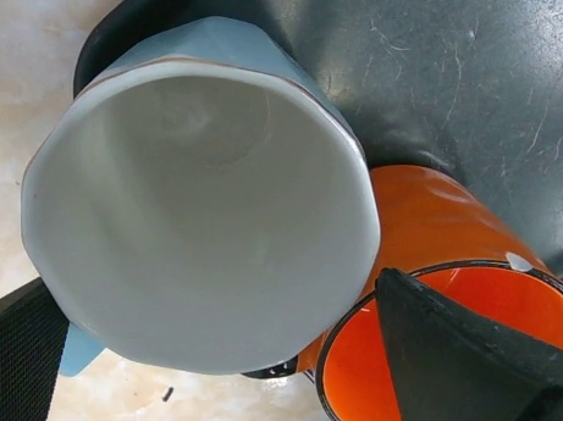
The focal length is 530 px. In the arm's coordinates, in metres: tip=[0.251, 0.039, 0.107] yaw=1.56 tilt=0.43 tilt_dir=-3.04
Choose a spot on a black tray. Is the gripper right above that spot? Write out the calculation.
Black tray: at (552, 81)
Where the gripper would land: (225, 266)
Error right in the image ≈ 0.129 m
Error up in the image ≈ 0.040 m
Image right, in the arm's axes = (cos(yaw), sin(yaw)) = (cos(1.56), sin(1.56)) = (0.011, 1.000)
Image up, in the arm's axes = (-sin(yaw), cos(yaw)) = (-1.000, 0.011)
Move = error right × image right + error up × image up = 0.129 × (0.011, 1.000) + 0.040 × (-1.000, 0.011) = (-0.039, 0.129) m
New position = tip + move = (0.251, 0.039) + (-0.039, 0.129) = (0.212, 0.168) m
Distance to move = √((-0.039)² + 0.129²) = 0.135 m
Lined up (within 0.02 m)? 0.135 ≥ 0.02, so no
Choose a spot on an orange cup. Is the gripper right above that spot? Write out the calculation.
Orange cup: at (518, 303)
Where the gripper would land: (225, 266)
Error right in the image ≈ 0.108 m
Error up in the image ≈ -0.032 m
Image right, in the arm's axes = (cos(yaw), sin(yaw)) = (cos(1.56), sin(1.56)) = (0.011, 1.000)
Image up, in the arm's axes = (-sin(yaw), cos(yaw)) = (-1.000, 0.011)
Move = error right × image right + error up × image up = 0.108 × (0.011, 1.000) + (-0.032) × (-1.000, 0.011) = (0.033, 0.108) m
New position = tip + move = (0.251, 0.039) + (0.033, 0.108) = (0.284, 0.147) m
Distance to move = √(0.033² + 0.108²) = 0.113 m
Lined up (within 0.02 m)? 0.113 ≥ 0.02, so no
